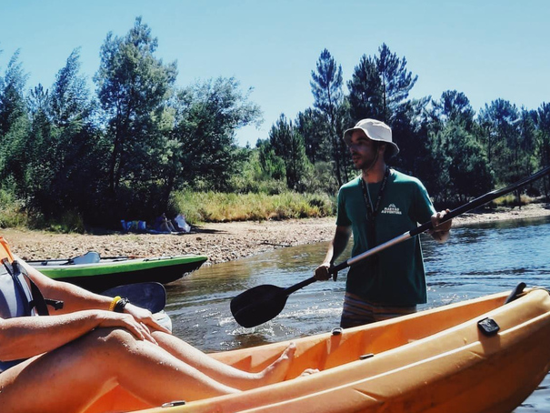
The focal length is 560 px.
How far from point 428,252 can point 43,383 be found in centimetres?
1360

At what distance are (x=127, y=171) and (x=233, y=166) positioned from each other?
170 inches

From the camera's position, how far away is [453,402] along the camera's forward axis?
8.01ft

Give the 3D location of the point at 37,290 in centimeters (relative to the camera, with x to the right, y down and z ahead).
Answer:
(-101, 36, 237)

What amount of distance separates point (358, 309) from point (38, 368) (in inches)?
82.8

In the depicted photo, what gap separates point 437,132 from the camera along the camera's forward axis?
133ft

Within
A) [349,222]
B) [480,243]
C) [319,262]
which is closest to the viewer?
[349,222]

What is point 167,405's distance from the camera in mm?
2080

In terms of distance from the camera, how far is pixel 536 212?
37997 mm

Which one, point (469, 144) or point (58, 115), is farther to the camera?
point (469, 144)

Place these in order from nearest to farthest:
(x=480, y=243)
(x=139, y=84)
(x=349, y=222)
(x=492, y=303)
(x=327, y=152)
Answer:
(x=492, y=303) < (x=349, y=222) < (x=480, y=243) < (x=139, y=84) < (x=327, y=152)

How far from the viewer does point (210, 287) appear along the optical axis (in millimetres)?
9593

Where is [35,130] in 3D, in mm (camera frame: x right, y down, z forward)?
(-8033, -2549, 18786)

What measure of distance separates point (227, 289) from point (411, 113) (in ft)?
105

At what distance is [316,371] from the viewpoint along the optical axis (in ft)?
8.25

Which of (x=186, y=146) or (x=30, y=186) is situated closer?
(x=30, y=186)

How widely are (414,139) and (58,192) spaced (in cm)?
2564

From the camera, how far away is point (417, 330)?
324 cm

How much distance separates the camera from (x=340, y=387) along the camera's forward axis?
224 centimetres

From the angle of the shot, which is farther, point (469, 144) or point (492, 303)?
point (469, 144)

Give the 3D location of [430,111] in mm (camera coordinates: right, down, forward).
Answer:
(11065, -6760, 40179)

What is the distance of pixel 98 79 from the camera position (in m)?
20.1

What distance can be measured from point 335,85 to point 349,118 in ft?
10.3
